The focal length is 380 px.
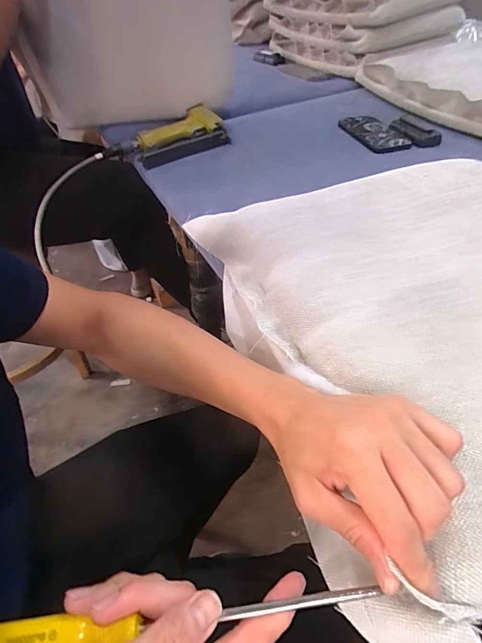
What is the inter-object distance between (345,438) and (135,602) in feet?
0.507

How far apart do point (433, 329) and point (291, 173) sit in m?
0.487

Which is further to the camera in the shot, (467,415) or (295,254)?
(295,254)

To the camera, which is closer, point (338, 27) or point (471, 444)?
point (471, 444)

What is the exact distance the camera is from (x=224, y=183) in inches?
27.48

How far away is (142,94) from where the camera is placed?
2.741ft

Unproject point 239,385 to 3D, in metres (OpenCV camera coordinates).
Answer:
(-0.001, 0.054, 0.317)

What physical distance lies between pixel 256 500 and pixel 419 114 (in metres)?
1.005

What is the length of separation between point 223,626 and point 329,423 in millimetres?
134

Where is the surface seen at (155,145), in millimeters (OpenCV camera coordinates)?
(-167, -343, 741)

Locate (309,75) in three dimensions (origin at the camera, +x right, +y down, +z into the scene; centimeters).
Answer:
(18.8, -67.0, 103.4)

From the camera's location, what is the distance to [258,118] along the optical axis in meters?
0.869

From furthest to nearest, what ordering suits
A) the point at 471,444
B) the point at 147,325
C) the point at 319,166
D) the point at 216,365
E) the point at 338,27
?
the point at 338,27
the point at 319,166
the point at 147,325
the point at 216,365
the point at 471,444

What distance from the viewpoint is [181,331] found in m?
0.383

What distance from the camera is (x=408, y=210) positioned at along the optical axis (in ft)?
1.462

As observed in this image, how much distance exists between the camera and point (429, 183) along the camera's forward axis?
489 mm

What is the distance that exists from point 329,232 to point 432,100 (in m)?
0.568

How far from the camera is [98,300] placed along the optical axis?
0.411 metres

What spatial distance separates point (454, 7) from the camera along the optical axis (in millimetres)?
949

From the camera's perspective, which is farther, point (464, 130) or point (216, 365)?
point (464, 130)

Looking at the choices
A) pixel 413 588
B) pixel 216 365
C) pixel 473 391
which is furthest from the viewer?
pixel 216 365

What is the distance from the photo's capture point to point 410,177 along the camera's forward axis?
19.75 inches

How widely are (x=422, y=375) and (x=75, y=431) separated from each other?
1.202 meters
